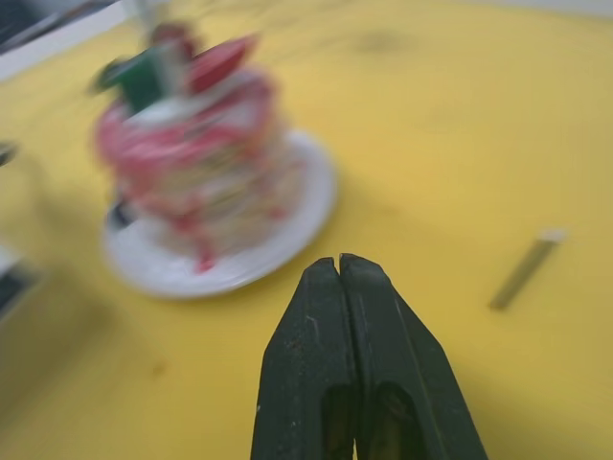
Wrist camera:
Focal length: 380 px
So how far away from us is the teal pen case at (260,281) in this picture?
I can't answer that: there isn't a teal pen case in the photo.
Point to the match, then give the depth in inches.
(523,270), 6in
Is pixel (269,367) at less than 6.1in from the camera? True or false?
True.
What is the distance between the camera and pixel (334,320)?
Approx. 3in.
